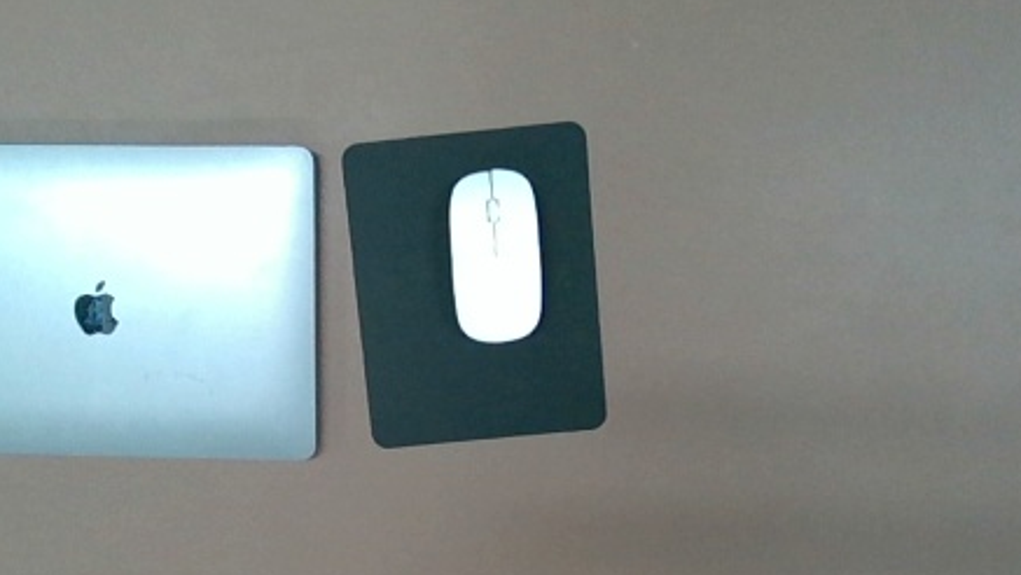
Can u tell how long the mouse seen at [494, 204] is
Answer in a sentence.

Lengthwise, the mouse seen at [494, 204] comes in at around 114 millimeters.

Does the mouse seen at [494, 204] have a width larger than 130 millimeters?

no

